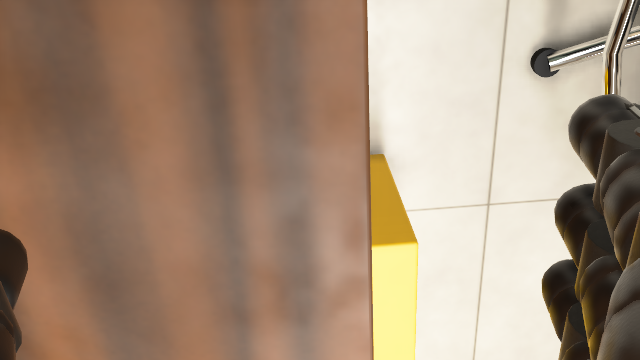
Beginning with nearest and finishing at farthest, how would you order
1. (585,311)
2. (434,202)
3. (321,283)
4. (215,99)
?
(585,311), (215,99), (321,283), (434,202)

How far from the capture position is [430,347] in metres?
1.217

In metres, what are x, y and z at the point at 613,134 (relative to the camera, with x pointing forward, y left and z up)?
(0.101, -0.055, 0.009)

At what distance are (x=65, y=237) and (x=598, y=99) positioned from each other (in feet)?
0.547

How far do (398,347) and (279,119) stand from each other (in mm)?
707

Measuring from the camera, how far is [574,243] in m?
0.121

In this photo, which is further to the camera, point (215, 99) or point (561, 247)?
point (561, 247)

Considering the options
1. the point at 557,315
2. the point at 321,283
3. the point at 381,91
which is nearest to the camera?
the point at 557,315

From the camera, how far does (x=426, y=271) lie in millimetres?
1119

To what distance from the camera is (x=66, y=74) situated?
15.8 cm

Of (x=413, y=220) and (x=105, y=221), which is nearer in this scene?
(x=105, y=221)

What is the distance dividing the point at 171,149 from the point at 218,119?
1.9cm

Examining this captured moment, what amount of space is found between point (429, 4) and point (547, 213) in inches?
19.23

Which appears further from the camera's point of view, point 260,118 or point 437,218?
point 437,218

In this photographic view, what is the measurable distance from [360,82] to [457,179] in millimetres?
896

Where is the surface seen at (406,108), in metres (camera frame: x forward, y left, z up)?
(0.953, -0.154, 0.127)

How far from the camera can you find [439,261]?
1.109 m

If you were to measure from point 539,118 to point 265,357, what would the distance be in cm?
89.0

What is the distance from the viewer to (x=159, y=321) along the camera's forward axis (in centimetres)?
20.2

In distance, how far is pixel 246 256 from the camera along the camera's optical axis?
191mm

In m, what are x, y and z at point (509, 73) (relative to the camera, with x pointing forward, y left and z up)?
(0.934, -0.330, 0.186)

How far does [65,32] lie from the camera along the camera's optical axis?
0.153m

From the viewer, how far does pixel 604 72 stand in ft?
2.325
